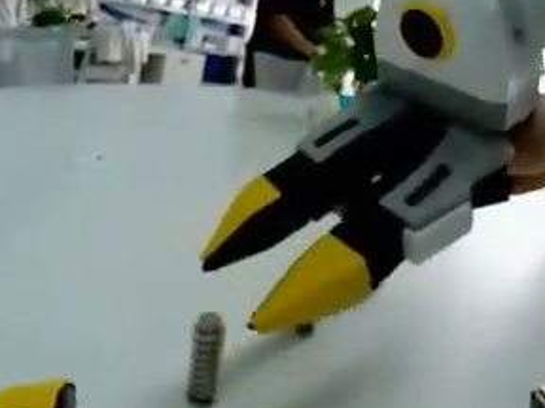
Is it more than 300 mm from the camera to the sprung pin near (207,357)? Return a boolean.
False

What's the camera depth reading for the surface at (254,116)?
988 mm.

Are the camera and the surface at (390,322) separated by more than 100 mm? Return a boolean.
True

